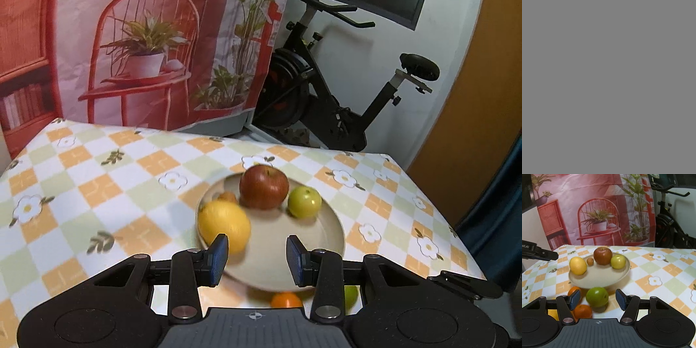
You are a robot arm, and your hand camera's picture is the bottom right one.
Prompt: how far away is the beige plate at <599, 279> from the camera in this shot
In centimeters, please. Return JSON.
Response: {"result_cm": 29.0}

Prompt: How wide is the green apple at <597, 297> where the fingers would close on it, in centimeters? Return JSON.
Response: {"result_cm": 4.6}

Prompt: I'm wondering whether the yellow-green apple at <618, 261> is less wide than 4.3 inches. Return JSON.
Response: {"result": true}

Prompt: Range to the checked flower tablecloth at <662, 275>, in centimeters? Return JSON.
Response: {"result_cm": 24.3}

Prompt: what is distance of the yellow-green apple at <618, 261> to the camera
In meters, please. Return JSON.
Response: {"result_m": 0.292}

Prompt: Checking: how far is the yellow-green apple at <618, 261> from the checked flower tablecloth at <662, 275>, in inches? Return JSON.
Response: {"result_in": 5.5}

